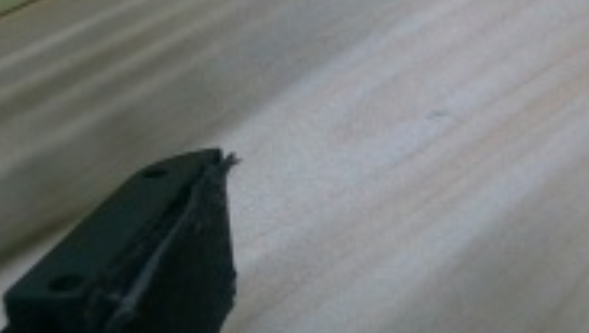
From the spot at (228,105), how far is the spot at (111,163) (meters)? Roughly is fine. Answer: 0.02 m
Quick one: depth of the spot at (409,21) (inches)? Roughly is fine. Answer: 6 in
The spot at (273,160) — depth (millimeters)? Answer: 130 mm
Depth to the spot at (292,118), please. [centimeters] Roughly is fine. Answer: 13 cm
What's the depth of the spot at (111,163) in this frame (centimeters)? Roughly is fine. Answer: 13 cm
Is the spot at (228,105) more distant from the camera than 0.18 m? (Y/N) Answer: N
